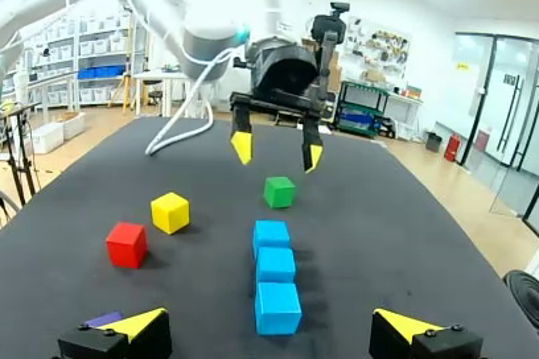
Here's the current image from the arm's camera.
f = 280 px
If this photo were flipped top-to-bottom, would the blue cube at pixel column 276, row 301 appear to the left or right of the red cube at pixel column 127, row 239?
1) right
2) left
1
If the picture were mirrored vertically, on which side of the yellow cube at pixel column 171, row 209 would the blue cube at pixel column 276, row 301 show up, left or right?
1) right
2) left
1
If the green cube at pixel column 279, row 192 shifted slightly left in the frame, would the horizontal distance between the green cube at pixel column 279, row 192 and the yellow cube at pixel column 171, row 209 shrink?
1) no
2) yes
2
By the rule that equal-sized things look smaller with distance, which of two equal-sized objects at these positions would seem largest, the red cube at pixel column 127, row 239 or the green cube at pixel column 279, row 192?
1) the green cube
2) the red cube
2
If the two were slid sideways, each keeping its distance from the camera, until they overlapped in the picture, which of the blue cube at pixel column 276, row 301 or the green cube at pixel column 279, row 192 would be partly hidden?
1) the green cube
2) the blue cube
1
